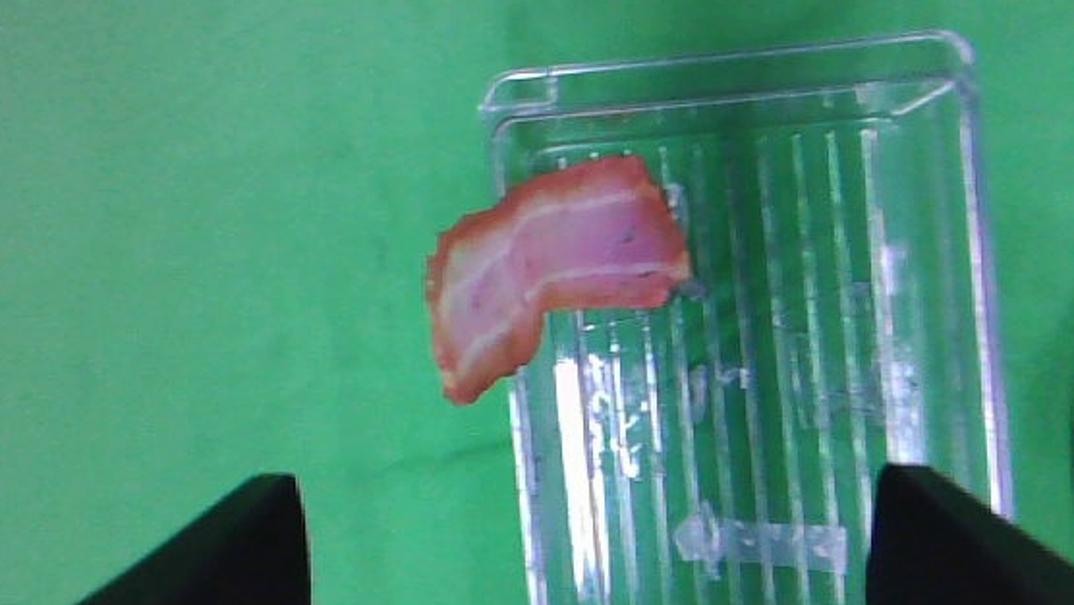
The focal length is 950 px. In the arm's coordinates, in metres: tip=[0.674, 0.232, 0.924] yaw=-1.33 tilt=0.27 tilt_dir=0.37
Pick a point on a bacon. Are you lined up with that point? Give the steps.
Bacon: at (586, 236)
Where the gripper would land: (594, 325)
Gap right in the picture ≈ -0.002 m
Gap up in the picture ≈ 0.029 m
Picture right, in the arm's axes = (cos(yaw), sin(yaw)) = (cos(-1.33), sin(-1.33)) = (0.238, -0.971)
Picture up, in the arm's axes = (-sin(yaw), cos(yaw)) = (0.971, 0.238)
Move = gap right × picture right + gap up × picture up = -0.002 × (0.238, -0.971) + 0.029 × (0.971, 0.238) = (0.028, 0.009) m
Goal = tip + move = (0.674, 0.232) + (0.028, 0.009) = (0.702, 0.241) m
Distance to move = √(0.028² + 0.009²) = 0.029 m
Lined up (within 0.02 m)? 0.029 ≥ 0.02, so no
